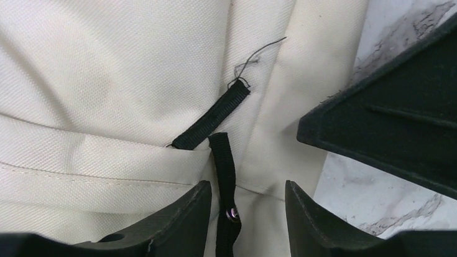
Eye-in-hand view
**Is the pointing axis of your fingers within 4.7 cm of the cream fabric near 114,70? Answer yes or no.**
no

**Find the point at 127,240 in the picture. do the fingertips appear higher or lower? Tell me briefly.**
The fingertips are higher in the picture.

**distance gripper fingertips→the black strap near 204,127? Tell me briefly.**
Around 4.1 cm to the black strap near 204,127.

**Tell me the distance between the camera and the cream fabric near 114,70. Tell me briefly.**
Roughly 11.6 cm from the viewpoint.

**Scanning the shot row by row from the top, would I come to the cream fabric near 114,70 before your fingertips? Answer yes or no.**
Yes.

